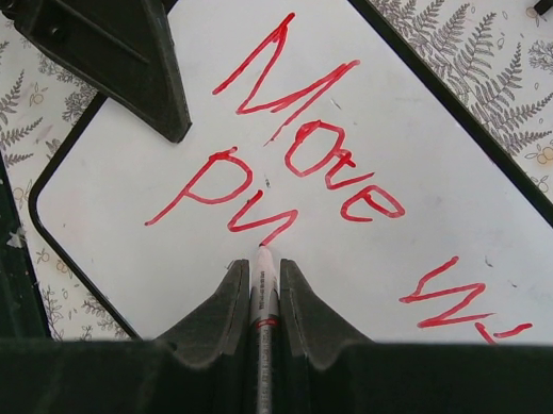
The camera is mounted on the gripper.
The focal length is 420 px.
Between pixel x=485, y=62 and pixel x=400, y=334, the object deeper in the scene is pixel x=485, y=62.
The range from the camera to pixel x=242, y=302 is 0.105 metres.
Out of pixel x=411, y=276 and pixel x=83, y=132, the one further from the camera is pixel x=83, y=132.
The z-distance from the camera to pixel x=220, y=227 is 0.204 metres.
